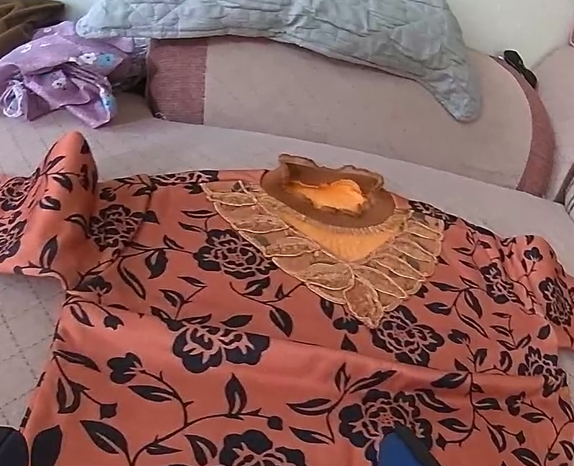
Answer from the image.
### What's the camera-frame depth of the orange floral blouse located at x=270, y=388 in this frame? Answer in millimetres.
270 millimetres

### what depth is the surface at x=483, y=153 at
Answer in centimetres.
74.3 centimetres

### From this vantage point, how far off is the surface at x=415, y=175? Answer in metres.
0.648 metres

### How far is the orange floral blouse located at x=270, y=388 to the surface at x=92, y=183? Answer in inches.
10.2 inches

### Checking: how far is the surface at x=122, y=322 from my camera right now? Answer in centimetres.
26.9 centimetres

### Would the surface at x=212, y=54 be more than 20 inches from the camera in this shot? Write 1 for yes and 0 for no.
1

